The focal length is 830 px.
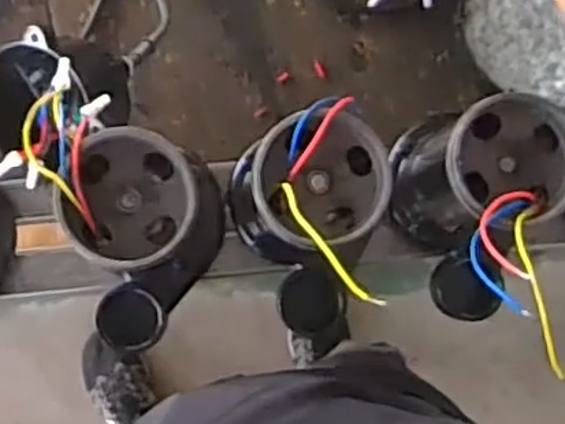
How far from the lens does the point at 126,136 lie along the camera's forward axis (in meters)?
0.542

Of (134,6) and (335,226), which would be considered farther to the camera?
(134,6)

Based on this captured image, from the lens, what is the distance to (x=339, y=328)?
1457 mm

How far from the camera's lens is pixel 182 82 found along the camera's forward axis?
28.40 inches

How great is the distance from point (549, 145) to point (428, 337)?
36.22 inches

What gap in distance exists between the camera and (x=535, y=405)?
58.78 inches

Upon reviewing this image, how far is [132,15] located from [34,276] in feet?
0.792

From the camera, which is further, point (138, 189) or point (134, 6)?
point (134, 6)

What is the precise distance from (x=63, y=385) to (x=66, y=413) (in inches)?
1.95

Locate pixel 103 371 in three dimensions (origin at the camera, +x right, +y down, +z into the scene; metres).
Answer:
(-0.301, 0.267, 1.389)

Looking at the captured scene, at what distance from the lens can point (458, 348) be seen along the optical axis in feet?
4.721

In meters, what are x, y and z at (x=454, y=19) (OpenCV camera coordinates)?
(0.149, -0.166, 0.724)

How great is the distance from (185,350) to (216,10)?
0.836 m

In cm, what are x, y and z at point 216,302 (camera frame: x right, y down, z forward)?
(-11.7, 16.2, 147.4)

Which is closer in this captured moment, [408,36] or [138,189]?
[138,189]

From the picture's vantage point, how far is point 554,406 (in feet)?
4.846

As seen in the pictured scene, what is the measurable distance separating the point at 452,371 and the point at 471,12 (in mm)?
867

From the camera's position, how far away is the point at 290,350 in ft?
4.752

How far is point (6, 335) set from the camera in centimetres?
144.1

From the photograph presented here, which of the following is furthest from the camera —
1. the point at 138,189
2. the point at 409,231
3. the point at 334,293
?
the point at 334,293

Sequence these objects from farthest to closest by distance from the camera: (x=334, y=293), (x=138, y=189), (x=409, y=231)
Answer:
(x=334, y=293)
(x=409, y=231)
(x=138, y=189)

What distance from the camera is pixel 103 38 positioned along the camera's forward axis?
28.57 inches

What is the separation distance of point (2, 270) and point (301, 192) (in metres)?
0.276
